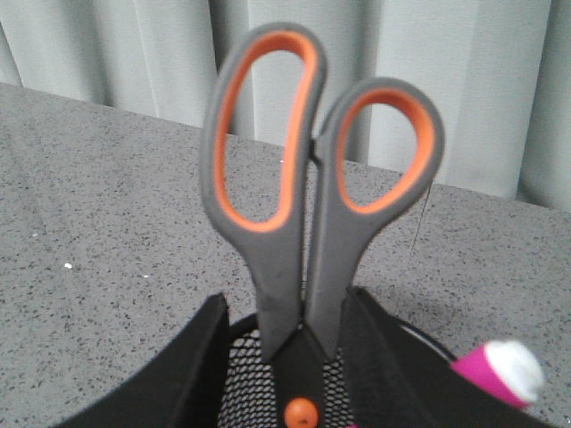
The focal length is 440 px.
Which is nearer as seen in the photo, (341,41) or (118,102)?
(341,41)

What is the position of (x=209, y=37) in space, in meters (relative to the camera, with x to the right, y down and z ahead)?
(-0.076, -0.159, 0.418)

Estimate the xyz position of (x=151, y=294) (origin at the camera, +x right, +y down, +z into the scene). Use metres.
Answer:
(-0.084, 0.055, 0.268)

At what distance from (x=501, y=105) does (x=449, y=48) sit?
2.49 inches

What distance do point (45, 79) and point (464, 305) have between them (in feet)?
1.700

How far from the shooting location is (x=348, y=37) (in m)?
0.382

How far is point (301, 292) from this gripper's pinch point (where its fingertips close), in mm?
18

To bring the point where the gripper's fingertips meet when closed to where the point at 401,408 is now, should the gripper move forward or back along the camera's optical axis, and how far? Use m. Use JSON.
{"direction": "back", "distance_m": 0.043}

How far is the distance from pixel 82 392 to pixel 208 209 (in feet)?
0.477

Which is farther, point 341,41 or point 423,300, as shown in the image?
point 341,41

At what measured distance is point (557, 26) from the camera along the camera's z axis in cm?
32.6

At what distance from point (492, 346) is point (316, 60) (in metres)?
0.099

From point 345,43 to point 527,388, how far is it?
33.8cm

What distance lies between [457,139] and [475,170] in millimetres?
37

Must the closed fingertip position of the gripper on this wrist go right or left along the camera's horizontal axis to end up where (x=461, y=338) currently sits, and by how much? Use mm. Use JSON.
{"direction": "right", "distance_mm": 98}

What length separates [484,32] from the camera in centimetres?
30.9

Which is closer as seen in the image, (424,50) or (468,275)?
(468,275)

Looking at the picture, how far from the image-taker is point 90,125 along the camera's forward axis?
17.83 inches

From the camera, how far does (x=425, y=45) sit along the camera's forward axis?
0.335 m

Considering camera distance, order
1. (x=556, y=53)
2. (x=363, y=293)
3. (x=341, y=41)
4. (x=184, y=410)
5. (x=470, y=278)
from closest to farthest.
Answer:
(x=184, y=410) → (x=363, y=293) → (x=470, y=278) → (x=556, y=53) → (x=341, y=41)

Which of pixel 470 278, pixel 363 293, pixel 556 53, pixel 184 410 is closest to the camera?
pixel 184 410

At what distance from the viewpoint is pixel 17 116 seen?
462mm

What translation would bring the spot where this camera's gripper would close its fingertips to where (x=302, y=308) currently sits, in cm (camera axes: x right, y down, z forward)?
(0.4, 0.1, 1.9)

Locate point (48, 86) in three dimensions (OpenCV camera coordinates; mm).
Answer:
(-288, -143, 529)

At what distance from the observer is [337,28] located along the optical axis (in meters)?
0.377

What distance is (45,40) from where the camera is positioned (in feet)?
1.614

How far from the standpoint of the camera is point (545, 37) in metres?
0.332
